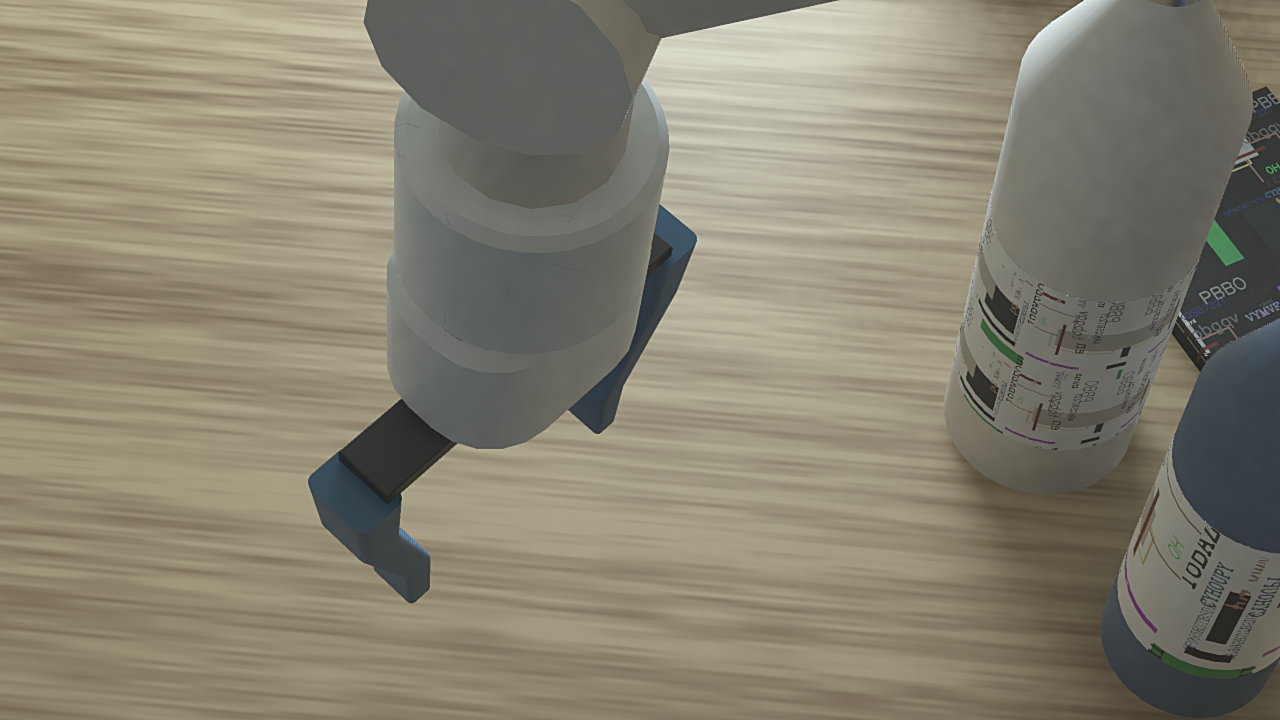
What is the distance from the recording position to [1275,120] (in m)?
1.090

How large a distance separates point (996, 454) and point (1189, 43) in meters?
0.260

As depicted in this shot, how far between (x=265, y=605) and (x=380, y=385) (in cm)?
12.3

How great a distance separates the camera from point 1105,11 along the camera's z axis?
77.8 centimetres

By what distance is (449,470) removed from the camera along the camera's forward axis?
994mm

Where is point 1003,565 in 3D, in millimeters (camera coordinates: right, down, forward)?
(163, 92, 968)

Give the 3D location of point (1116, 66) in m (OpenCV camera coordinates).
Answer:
(0.171, -0.105, 0.776)

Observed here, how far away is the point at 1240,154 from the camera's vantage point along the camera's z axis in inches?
42.45

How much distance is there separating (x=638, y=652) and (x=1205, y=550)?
25.4 cm

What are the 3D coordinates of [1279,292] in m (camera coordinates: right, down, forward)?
(0.305, -0.032, 1.033)

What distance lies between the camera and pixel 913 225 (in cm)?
107.1

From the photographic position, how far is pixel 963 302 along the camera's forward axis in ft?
3.431

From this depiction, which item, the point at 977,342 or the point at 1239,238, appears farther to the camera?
the point at 1239,238

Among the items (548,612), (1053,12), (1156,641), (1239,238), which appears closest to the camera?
(1156,641)

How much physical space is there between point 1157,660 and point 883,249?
0.851ft

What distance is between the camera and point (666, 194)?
1.081m

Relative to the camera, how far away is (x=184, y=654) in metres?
0.943

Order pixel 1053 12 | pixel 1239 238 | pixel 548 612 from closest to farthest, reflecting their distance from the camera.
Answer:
pixel 548 612, pixel 1239 238, pixel 1053 12

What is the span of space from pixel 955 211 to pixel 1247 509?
0.323 meters

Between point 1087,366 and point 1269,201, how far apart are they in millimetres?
221

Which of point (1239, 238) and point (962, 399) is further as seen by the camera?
point (1239, 238)

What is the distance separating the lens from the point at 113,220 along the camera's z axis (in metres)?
1.071
